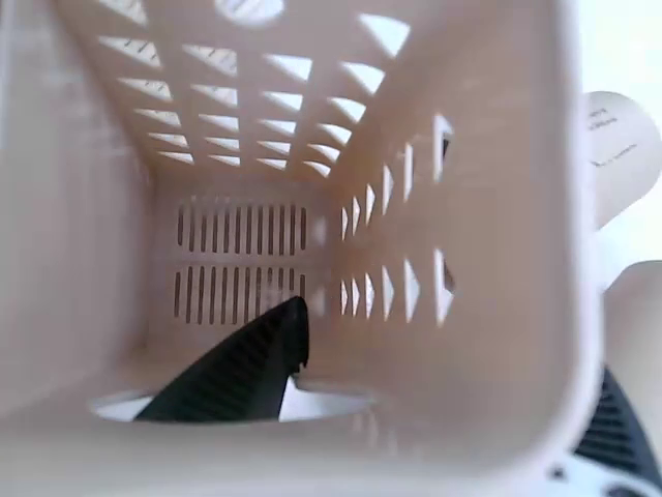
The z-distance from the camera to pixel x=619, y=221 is 23 cm.
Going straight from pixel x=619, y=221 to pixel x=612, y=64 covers 8 cm.
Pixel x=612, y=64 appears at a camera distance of 24 cm.
